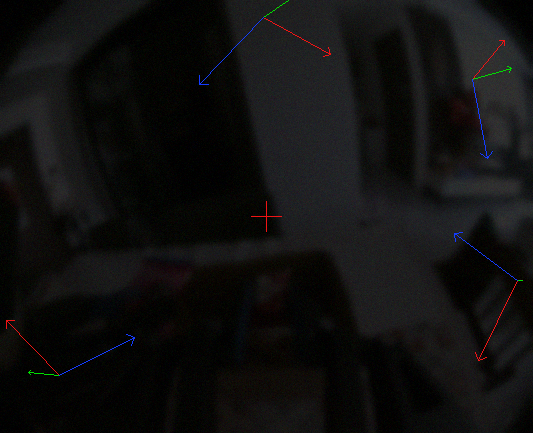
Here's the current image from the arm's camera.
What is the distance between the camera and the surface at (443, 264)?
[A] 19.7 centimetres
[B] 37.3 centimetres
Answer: B
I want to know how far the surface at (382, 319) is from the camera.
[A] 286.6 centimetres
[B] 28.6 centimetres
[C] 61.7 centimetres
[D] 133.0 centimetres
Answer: B
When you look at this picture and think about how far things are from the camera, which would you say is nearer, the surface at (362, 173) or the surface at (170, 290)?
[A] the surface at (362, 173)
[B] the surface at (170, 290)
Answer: B
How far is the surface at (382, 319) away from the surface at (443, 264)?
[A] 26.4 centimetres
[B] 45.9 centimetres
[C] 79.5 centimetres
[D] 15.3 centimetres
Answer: A
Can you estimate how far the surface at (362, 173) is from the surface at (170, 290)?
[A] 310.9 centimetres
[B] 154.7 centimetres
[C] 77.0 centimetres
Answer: A
